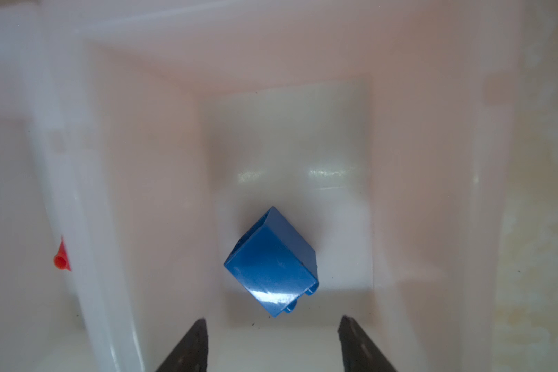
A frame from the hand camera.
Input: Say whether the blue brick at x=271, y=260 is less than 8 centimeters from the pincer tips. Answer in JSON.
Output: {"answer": true}
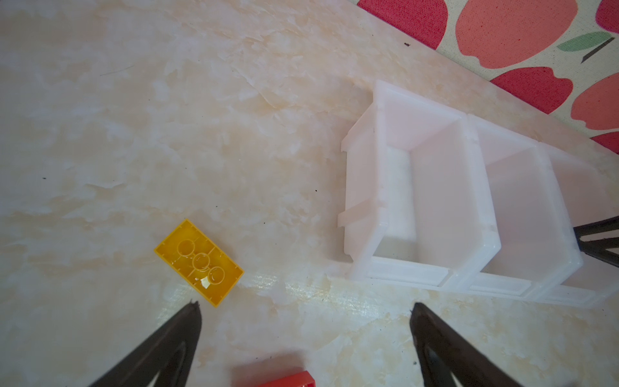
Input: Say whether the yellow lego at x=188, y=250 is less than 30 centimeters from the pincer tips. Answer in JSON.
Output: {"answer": true}
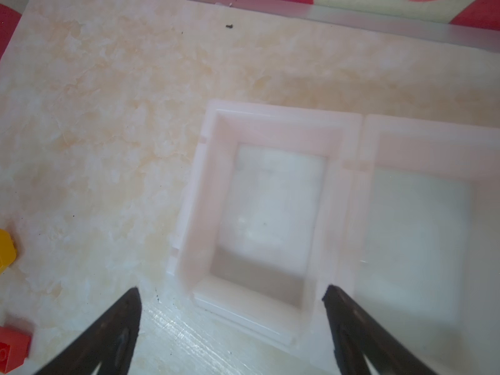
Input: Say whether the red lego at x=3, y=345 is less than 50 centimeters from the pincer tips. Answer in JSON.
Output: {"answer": true}
